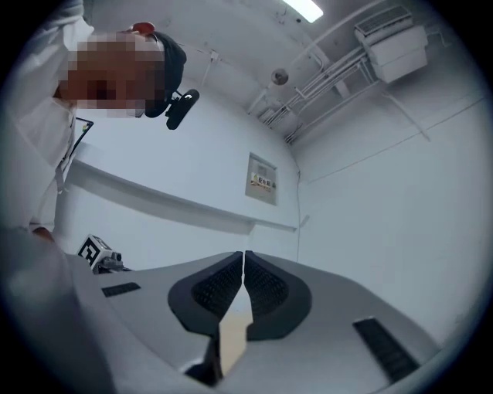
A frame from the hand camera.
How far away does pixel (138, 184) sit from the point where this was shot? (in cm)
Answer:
About 62.8 cm.
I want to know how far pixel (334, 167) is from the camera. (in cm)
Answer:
It's about 134.1 cm away.
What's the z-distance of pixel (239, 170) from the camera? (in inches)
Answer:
Roughly 46.5 in.
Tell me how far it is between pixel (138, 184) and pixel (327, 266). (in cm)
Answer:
Around 194.6 cm, point to point.
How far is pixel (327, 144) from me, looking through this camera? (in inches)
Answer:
Pixel (327, 144) sits about 58.4 in away.
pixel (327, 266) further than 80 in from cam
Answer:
No.
